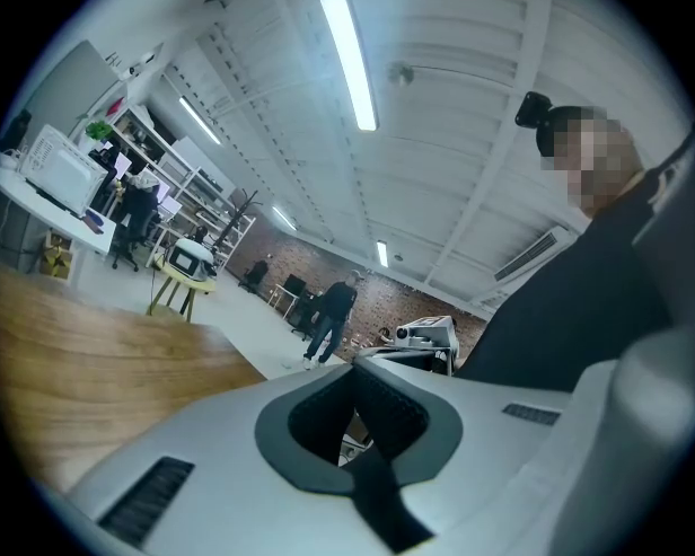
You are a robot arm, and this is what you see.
For the surface at x=378, y=306 and the surface at x=447, y=206, which is farther from the camera? -> the surface at x=378, y=306
Need depth of the surface at x=446, y=308 from the camera. -> 425 centimetres
what is distance of the surface at x=427, y=290 to the camera -> 443 centimetres
Could you work out the distance between the surface at x=427, y=290 and the surface at x=447, y=206? -> 288 centimetres
Give me the range from the camera to the surface at x=254, y=178. -> 379 centimetres
whether the surface at x=459, y=148 is farther from the viewer than the surface at x=490, y=218 -> no
